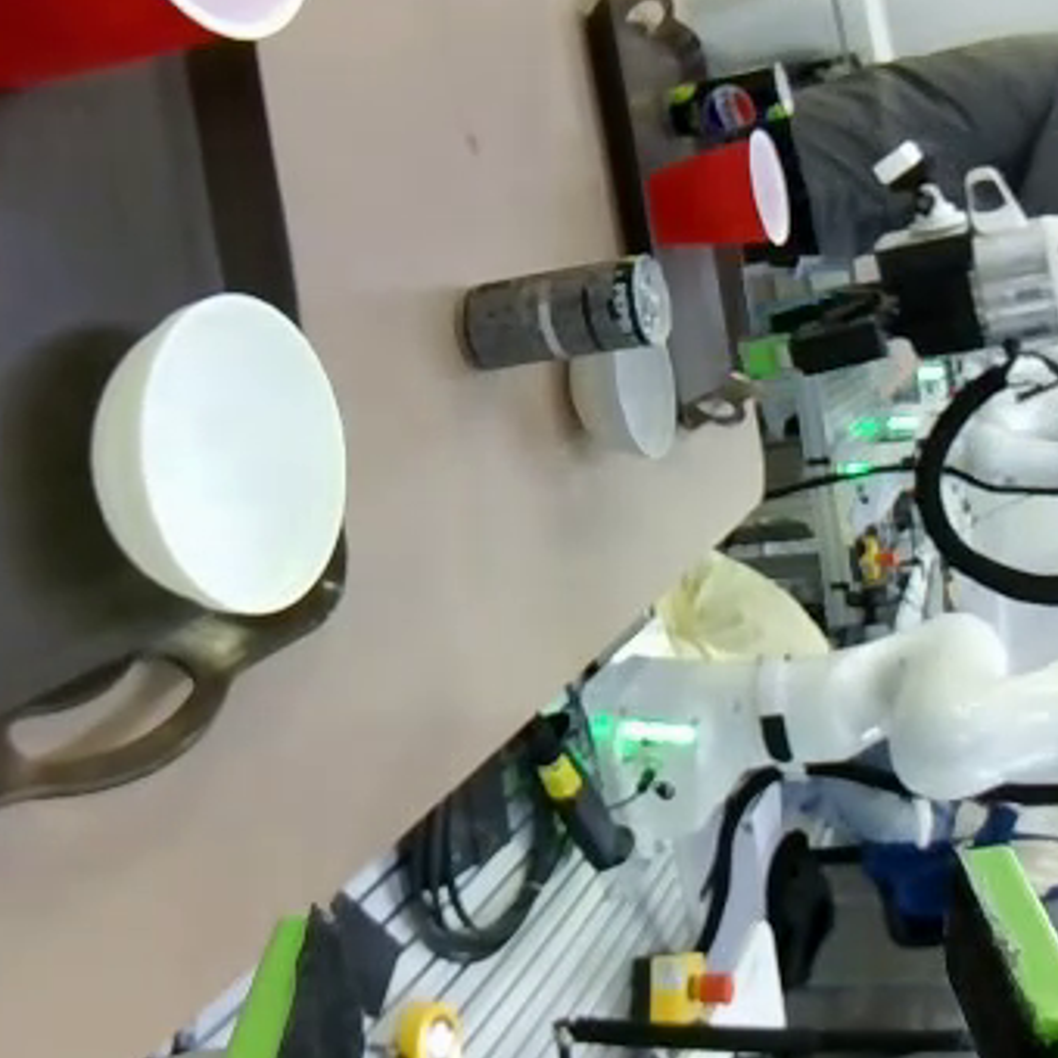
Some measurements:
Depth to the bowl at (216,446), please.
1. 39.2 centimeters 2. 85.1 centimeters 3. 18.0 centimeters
1.
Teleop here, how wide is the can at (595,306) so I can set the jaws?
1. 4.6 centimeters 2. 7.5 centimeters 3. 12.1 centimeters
1.
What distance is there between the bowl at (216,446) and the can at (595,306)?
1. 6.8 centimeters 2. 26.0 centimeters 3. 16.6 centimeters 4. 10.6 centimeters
2.
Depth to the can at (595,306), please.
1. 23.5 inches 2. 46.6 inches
1.
